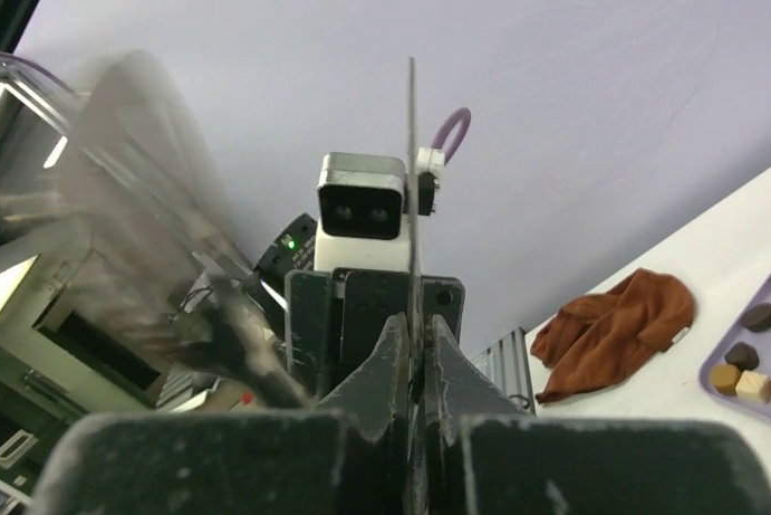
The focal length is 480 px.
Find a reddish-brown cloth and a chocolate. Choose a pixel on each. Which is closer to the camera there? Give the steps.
Reddish-brown cloth: pixel (612, 328), depth ≈ 65.7 cm
Chocolate: pixel (759, 318), depth ≈ 50.8 cm
Compare the depths: 50.8 < 65.7
Closer: chocolate
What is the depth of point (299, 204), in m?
0.83
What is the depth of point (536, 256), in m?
0.84
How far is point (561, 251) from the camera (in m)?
0.83
